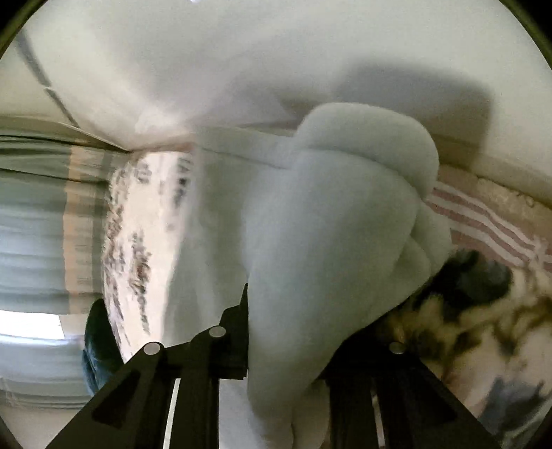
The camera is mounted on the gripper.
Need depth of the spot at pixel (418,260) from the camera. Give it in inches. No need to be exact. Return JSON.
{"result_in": 3}
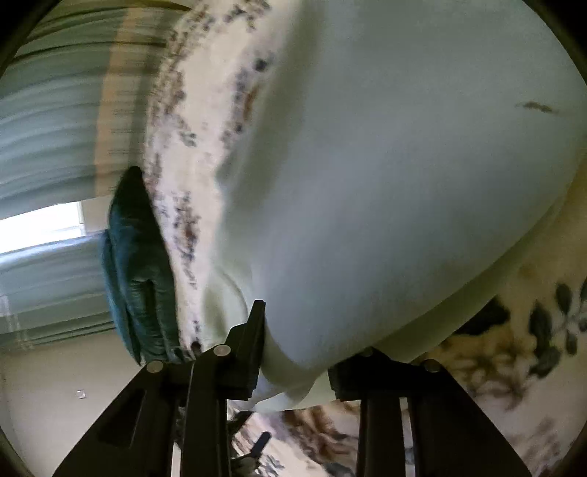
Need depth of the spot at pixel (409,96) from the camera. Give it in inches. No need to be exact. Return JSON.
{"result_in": 3}
